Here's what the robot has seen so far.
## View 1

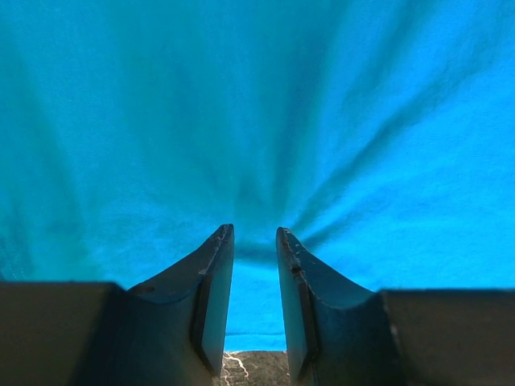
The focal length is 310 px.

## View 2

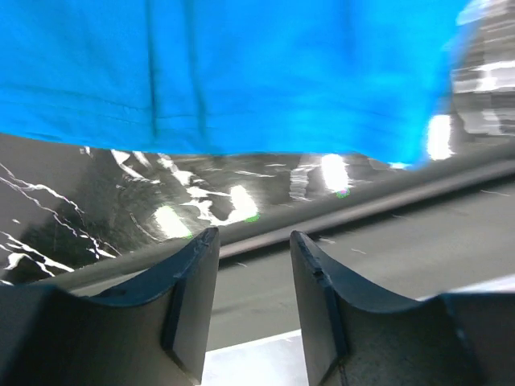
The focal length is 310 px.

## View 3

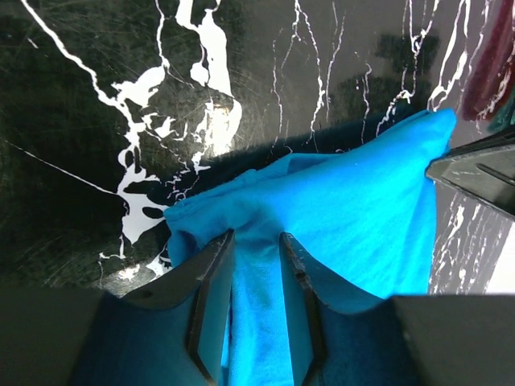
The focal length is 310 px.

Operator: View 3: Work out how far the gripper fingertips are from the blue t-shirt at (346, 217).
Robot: 61 mm in a straight line.
